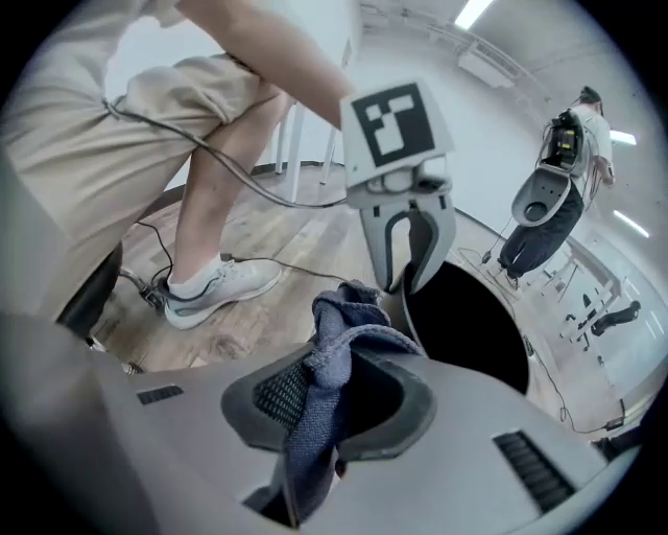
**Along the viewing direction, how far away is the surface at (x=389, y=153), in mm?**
~100 mm

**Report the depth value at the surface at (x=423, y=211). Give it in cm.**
~13.9 cm

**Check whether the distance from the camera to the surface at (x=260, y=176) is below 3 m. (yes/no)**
yes

